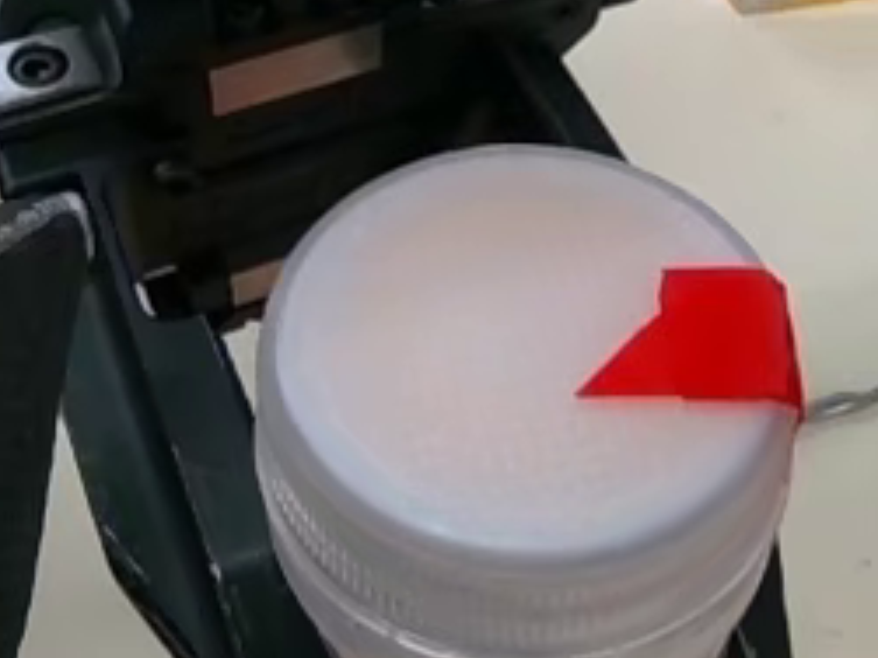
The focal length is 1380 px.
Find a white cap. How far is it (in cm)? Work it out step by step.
Position in the image: (526, 400)
Edges: (257, 434), (792, 434)
Size in the image = 792 − 257 = 535 px
True size ≈ 3.9 cm
Depth = focal length × true size / size in the image = 1380 × 3.9 / 535 = 10.1 cm
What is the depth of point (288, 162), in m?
0.155
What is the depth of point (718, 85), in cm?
38.6
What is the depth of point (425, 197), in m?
0.113
